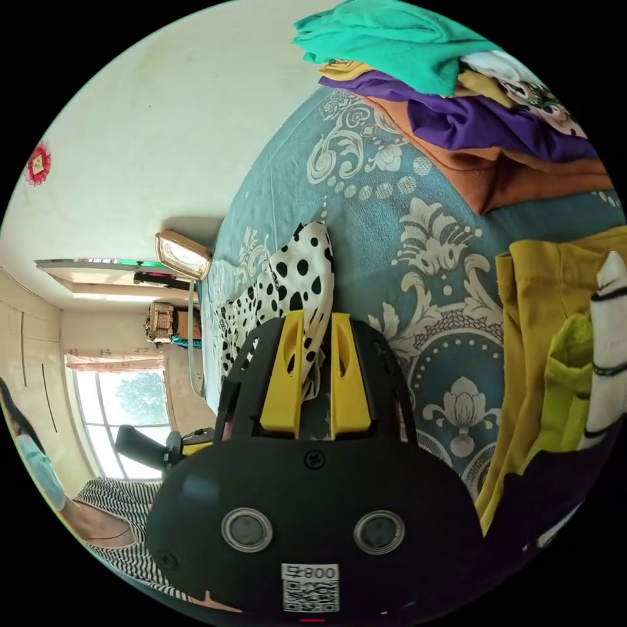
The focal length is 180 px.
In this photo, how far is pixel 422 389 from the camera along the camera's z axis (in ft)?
0.484

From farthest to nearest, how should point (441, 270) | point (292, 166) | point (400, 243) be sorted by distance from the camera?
point (292, 166) > point (400, 243) > point (441, 270)

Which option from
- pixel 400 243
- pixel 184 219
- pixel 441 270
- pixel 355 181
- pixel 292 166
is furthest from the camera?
pixel 184 219

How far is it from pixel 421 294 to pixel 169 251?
153.2cm

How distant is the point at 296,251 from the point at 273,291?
10.5 centimetres

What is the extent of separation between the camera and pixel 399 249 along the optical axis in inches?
6.66

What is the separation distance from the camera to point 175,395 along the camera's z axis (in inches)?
118.72

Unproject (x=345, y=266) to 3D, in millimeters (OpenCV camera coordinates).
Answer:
(38, -68, 226)

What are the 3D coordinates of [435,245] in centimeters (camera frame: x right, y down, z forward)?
(10.9, -6.8, 13.8)

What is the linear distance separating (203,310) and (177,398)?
313.8 centimetres

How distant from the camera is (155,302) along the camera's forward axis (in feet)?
7.632

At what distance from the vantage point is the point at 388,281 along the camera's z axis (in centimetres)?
17.8

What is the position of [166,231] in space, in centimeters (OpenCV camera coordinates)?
(-94.7, -55.9, 85.7)

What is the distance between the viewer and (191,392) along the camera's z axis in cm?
322.1

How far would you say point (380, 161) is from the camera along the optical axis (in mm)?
175

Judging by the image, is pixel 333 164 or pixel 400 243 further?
pixel 333 164

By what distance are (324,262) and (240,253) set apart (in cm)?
48.2

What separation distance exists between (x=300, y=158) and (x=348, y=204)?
0.246m

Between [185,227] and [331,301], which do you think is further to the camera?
[185,227]

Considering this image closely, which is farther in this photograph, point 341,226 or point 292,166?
point 292,166

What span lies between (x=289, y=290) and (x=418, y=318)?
0.697ft

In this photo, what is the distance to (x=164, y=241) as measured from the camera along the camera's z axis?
90.6 cm

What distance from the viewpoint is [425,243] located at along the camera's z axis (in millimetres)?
146
